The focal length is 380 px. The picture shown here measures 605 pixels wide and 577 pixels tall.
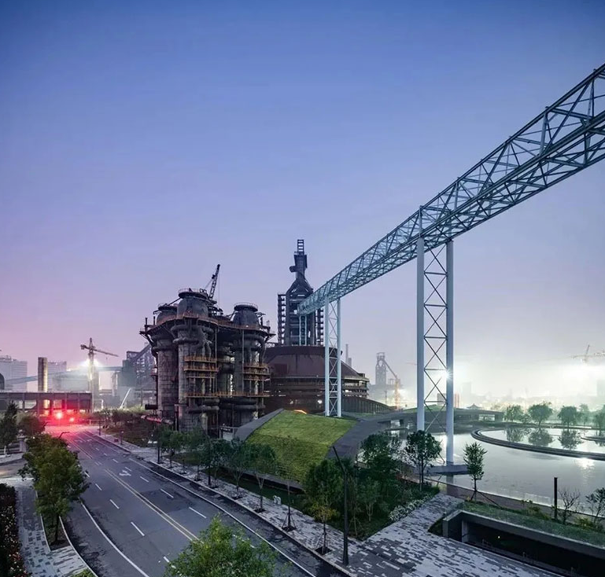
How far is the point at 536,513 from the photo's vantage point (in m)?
31.5

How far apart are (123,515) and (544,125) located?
1934 inches

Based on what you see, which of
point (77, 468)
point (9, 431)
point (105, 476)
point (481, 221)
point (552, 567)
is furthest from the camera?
point (9, 431)

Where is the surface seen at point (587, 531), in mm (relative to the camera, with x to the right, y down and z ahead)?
(20515, 17507, 27176)

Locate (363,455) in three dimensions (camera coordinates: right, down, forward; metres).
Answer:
(6.67, 18.17, 41.15)

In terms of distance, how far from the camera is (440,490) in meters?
39.7

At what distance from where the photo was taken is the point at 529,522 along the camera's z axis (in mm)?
28506

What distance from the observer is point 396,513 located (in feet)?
110

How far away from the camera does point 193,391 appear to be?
2993 inches

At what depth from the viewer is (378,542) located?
28819 mm

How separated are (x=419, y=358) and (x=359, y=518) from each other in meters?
18.1

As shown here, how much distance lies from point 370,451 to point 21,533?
104 feet

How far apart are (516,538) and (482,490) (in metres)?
11.1

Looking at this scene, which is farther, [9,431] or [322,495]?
[9,431]

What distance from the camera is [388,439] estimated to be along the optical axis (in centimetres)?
4496

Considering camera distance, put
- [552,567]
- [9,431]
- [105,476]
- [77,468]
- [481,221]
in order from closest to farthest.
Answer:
[552,567], [77,468], [481,221], [105,476], [9,431]

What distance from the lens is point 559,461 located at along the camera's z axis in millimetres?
63892

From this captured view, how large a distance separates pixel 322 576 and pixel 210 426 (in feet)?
194

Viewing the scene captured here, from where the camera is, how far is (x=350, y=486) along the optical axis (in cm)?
3255

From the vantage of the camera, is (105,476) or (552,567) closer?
(552,567)

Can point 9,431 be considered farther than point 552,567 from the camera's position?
Yes

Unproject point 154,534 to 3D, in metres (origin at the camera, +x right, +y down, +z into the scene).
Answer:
(-11.97, 20.01, 30.91)

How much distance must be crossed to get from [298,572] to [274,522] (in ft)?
27.4
